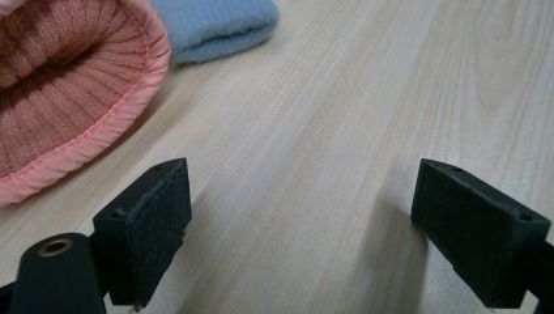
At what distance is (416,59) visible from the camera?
0.142 meters

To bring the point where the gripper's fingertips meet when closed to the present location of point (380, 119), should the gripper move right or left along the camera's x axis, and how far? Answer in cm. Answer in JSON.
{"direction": "right", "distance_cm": 3.6}

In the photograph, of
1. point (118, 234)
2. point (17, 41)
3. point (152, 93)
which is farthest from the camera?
point (152, 93)

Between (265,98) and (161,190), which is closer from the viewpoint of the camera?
(161,190)

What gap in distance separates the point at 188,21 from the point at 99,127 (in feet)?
0.193

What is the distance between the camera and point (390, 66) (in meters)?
0.140

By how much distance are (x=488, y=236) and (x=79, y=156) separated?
12.8 cm

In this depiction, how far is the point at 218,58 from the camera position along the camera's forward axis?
0.141 metres

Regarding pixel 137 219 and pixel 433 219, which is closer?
pixel 137 219

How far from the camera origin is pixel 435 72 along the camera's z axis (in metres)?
0.138

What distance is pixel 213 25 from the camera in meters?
0.125

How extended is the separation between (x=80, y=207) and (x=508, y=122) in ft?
0.594

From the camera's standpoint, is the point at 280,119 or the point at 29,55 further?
the point at 280,119

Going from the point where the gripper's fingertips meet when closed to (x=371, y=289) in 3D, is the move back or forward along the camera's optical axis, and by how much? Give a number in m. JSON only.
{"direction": "back", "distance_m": 0.020}

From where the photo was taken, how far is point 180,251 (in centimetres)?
9.8

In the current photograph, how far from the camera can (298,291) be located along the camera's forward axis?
0.303 feet

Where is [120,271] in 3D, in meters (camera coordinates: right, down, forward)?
(-0.034, 0.025, 0.061)

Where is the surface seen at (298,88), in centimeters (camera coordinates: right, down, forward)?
(1.1, -3.2, 13.2)

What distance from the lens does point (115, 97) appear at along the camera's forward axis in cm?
10.7

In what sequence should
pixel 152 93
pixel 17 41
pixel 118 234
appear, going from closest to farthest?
pixel 118 234 → pixel 17 41 → pixel 152 93

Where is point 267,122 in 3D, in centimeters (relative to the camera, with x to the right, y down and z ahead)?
(-0.4, -1.5, 12.3)

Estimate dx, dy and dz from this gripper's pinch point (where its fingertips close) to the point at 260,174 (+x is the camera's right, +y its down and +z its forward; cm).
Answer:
(-1.7, 0.0, -0.1)

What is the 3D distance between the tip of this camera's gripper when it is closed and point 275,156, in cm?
1.3

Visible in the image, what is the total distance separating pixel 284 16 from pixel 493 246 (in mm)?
142

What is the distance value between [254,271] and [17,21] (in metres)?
0.103

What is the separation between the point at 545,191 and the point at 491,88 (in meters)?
0.052

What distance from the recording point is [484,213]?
0.065 metres
